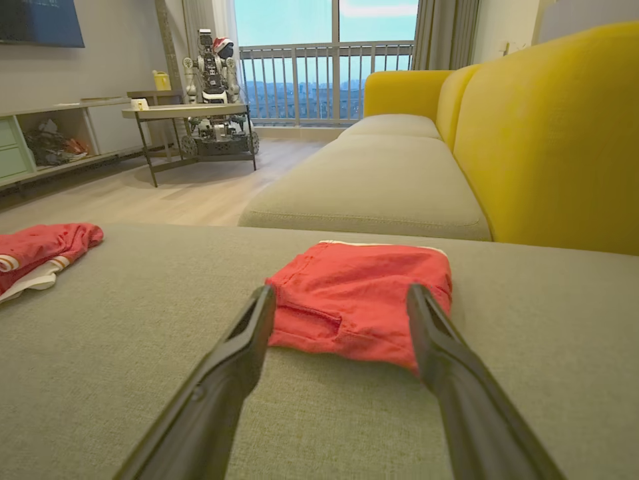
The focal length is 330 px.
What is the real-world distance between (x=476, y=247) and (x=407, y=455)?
0.317 meters

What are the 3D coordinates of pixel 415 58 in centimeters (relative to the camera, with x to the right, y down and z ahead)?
(93.9, -177.9, 319.9)

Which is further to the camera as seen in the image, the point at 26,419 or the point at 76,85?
the point at 76,85

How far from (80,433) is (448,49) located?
12.128 feet

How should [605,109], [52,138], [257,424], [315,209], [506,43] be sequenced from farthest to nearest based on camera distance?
[52,138] > [506,43] > [315,209] > [605,109] > [257,424]

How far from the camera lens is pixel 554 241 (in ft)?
1.833

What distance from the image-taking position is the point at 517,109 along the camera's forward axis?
62.2 centimetres

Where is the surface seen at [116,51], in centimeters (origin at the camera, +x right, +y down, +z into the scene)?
(-169.6, -158.2, 279.5)

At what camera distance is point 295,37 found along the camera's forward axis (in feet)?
11.924

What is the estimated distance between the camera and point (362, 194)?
2.473ft

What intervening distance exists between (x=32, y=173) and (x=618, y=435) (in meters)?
2.639

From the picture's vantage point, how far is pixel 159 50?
3208 millimetres

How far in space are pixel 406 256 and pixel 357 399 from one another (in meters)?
0.140

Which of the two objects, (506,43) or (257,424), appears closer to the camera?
(257,424)

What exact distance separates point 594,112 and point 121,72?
3428 millimetres

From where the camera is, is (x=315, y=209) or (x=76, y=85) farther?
(x=76, y=85)

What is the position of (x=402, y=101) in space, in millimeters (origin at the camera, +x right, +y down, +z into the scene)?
(653, -1088, 2578)

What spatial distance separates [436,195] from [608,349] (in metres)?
0.527

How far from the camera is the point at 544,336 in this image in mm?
281

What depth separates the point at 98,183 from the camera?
2342mm

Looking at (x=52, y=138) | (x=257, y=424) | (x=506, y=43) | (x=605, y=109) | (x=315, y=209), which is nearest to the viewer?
(x=257, y=424)

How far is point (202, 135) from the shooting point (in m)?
3.000

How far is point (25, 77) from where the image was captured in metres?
2.192
